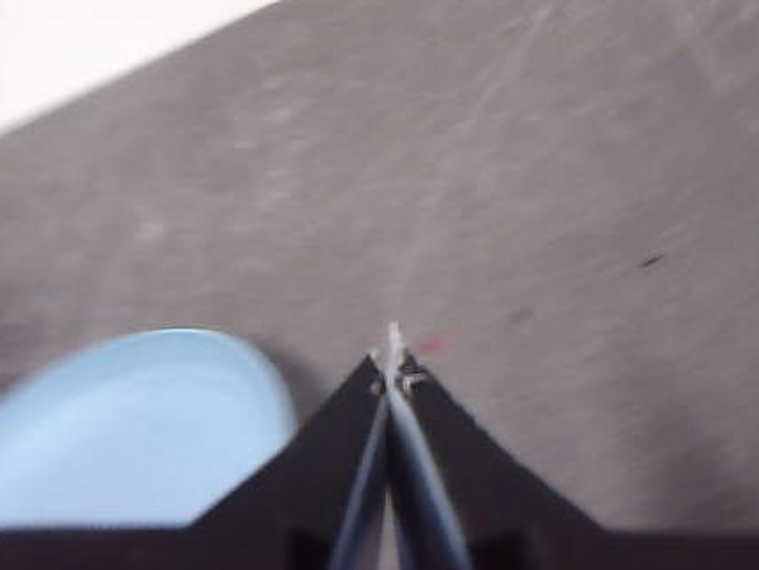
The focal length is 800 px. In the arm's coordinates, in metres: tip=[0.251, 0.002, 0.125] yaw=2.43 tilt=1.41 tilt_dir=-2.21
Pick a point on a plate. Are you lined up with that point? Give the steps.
Plate: at (74, 451)
Spot straight below the gripper: below the image
Offset right in the image ≈ -0.190 m
Offset up in the image ≈ 0.140 m
Image right, in the arm's axes = (cos(yaw), sin(yaw)) = (cos(2.43), sin(2.43)) = (-0.757, 0.653)
Image up, in the arm's axes = (-sin(yaw), cos(yaw)) = (-0.653, -0.757)
Move = offset right × image right + offset up × image up = -0.190 × (-0.757, 0.653) + 0.140 × (-0.653, -0.757) = (0.052, -0.230) m
Goal = tip + move = (0.251, 0.002) + (0.052, -0.230) = (0.303, -0.228) m
Length of the move = √(0.052² + (-0.230)²) = 0.236 m
Lined up (within 0.02 m)? 0.236 ≥ 0.02, so no
